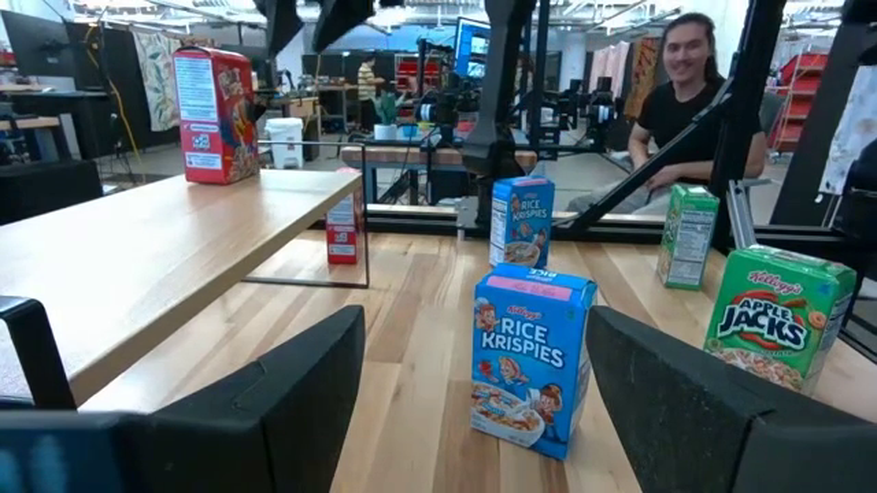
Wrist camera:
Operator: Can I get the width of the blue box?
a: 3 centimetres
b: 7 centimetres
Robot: b
